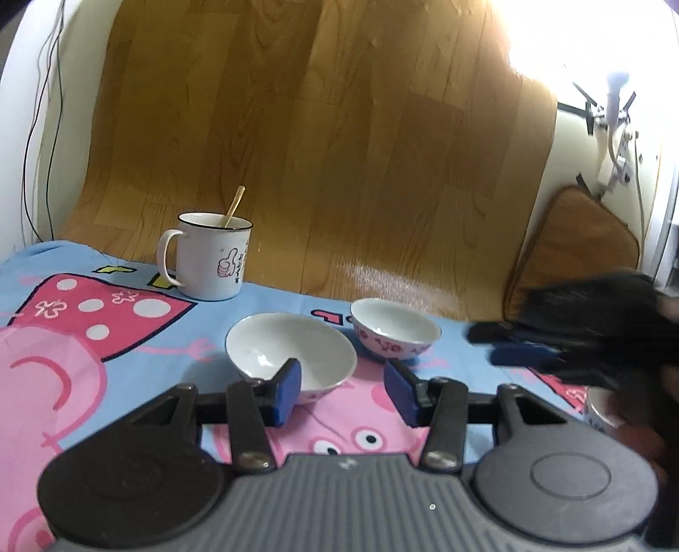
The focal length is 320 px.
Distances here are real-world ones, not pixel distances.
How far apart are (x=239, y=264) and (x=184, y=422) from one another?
28.9 cm

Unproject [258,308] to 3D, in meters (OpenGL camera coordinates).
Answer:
(-0.101, -0.019, -0.349)

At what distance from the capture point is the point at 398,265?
0.482m

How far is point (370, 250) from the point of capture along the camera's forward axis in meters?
0.471

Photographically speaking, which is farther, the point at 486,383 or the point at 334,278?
the point at 334,278

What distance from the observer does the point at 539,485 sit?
4.3 cm

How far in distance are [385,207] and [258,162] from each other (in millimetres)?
196

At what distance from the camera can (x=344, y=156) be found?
41.5 centimetres

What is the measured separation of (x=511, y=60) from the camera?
353 millimetres

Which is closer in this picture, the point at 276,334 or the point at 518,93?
the point at 276,334

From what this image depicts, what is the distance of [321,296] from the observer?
1.385ft

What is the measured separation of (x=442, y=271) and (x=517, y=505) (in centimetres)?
47.8

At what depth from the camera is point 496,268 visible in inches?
19.86

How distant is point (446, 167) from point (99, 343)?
0.480m

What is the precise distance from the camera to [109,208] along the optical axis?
0.382 meters

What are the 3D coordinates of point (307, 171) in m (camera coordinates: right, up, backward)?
(-0.055, 0.168, -0.420)

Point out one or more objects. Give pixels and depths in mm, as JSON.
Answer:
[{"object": "cloth", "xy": [106, 382], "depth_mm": 170}]

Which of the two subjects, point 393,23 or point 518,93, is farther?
point 518,93
